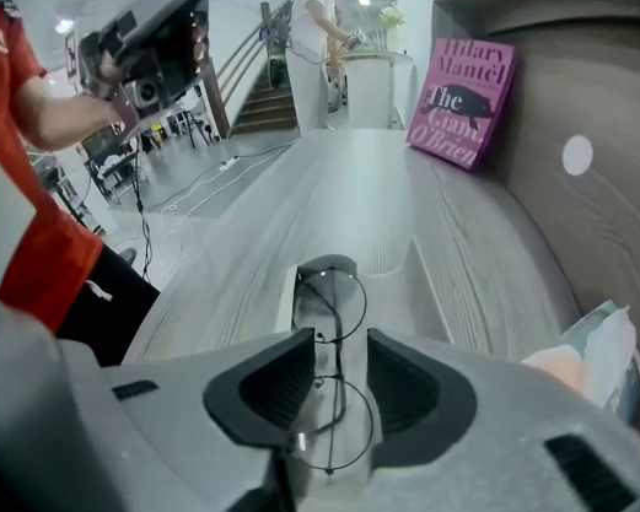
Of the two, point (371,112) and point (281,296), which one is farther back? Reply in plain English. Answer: Point (371,112) is the farther one.
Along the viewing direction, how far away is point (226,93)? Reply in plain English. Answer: The depth is 90.9 in.
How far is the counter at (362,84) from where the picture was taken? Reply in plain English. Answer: I'd say 36.8 in.
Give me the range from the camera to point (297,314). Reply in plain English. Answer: It's about 6.0 in away.
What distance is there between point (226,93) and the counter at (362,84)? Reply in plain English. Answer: Around 110.4 in.
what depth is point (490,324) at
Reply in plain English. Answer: Its depth is about 4.5 in.
